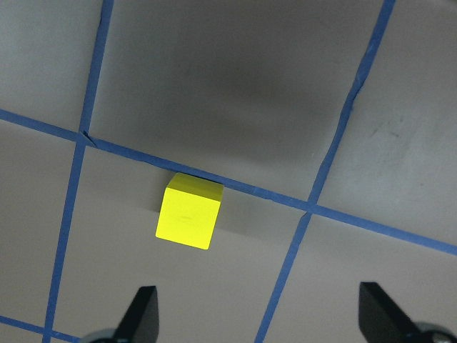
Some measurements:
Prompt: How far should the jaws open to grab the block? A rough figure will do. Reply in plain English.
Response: About 5 centimetres.

